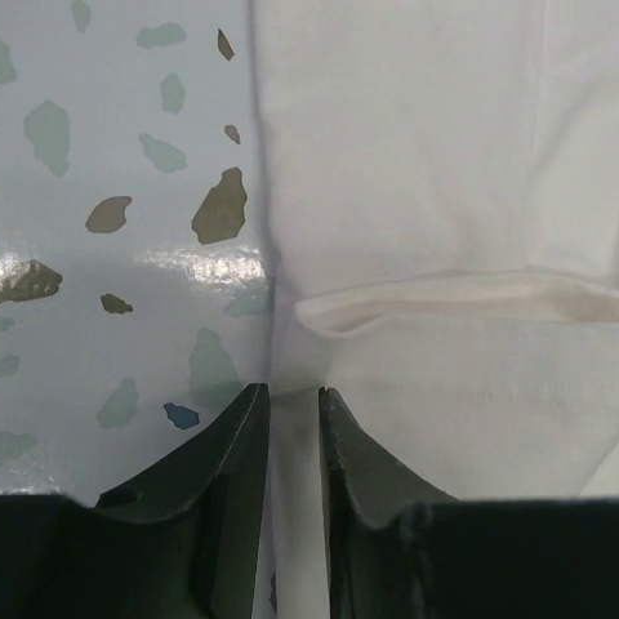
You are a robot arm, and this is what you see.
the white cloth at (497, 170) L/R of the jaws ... right
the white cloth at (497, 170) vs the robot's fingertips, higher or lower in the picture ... higher
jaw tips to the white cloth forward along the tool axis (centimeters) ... 8
